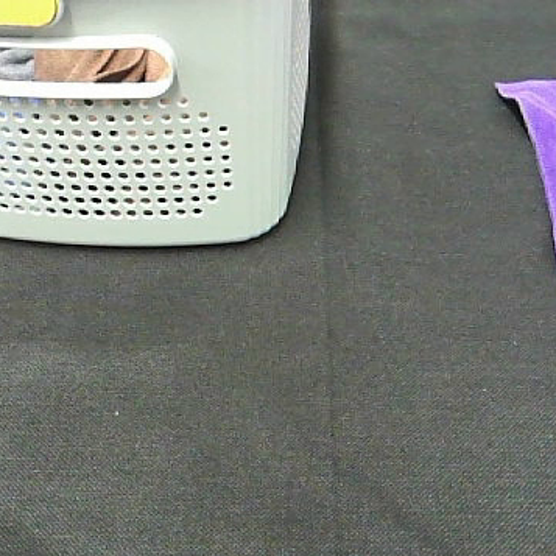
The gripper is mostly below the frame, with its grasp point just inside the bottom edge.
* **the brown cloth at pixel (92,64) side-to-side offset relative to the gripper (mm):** left: 84
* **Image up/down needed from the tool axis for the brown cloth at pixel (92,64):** up
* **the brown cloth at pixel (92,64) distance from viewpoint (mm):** 390
